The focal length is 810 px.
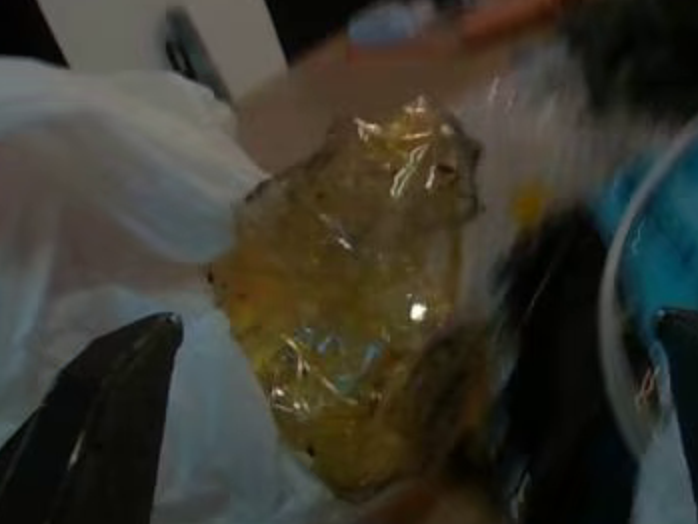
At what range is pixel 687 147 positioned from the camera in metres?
0.256

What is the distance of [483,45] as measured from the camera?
2.678ft

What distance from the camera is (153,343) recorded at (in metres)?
0.100

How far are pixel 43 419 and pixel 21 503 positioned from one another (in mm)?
12

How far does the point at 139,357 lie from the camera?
9.5 centimetres

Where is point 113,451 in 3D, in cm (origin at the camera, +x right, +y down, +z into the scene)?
(-2.4, 1.9, 8.4)

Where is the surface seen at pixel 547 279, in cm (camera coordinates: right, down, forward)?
(6.1, 0.5, 25.0)

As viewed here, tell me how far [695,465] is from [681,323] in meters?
0.018

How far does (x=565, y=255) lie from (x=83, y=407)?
7.70 inches

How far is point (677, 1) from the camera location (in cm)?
34.8

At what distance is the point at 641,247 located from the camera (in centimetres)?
25.1

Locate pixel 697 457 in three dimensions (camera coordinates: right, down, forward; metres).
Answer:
(0.043, 0.024, 0.101)

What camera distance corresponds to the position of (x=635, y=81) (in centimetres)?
35.1

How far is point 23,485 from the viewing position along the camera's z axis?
0.074m

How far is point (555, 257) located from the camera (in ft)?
0.831
